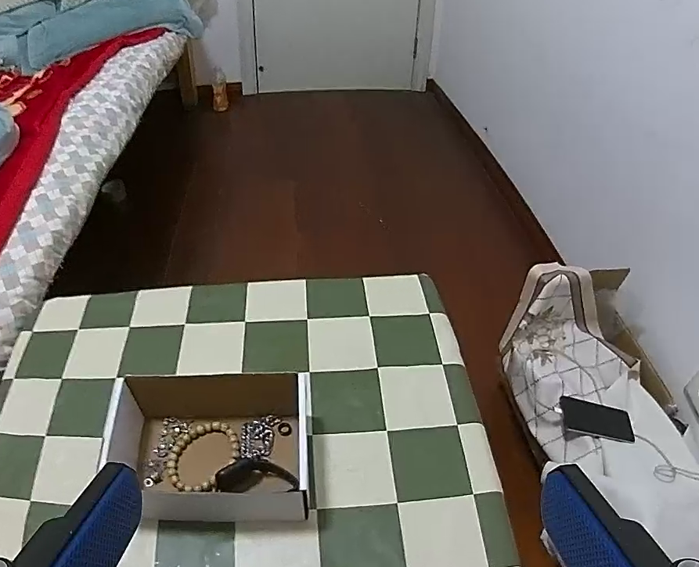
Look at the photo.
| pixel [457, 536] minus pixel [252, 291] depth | -8.5 inches |
